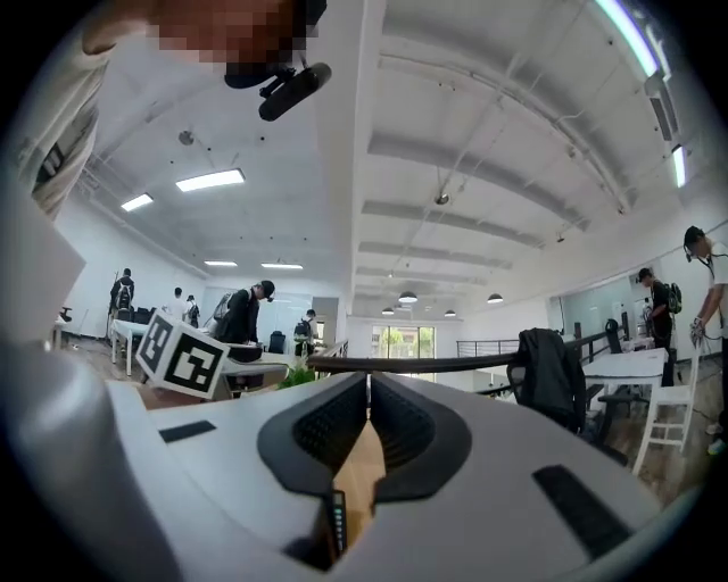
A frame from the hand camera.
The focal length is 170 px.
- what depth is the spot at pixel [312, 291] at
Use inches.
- 234 inches
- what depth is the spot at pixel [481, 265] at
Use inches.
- 205 inches
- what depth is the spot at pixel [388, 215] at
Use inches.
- 139 inches
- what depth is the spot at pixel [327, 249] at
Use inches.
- 211 inches
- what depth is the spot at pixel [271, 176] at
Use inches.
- 104 inches
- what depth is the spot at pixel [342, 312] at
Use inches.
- 248 inches
